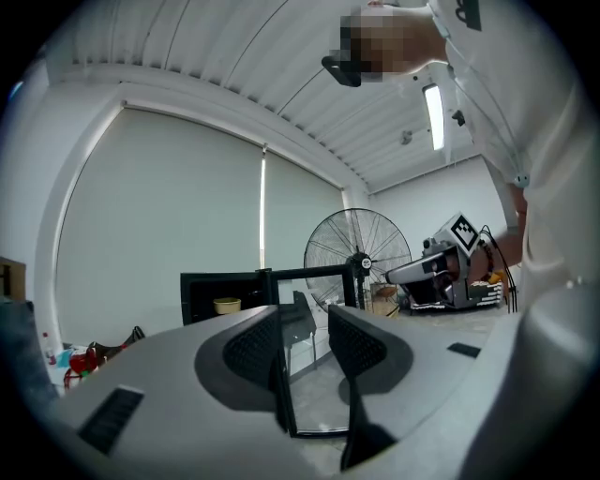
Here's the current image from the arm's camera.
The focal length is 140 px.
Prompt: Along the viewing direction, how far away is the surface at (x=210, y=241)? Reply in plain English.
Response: 1.1 m.

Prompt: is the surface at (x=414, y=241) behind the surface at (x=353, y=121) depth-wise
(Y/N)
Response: Y

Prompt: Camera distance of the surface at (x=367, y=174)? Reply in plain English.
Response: Estimated at 2.7 m.

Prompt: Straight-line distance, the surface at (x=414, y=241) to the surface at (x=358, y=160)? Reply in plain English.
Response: Just about 1.9 m.

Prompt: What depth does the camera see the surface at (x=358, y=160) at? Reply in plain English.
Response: It's 2.3 m away.

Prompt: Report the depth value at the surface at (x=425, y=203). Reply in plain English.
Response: About 2.3 m.

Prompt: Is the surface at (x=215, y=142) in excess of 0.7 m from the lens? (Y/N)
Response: Y

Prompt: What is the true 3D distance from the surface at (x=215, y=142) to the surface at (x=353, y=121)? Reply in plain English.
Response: Roughly 1.8 m.

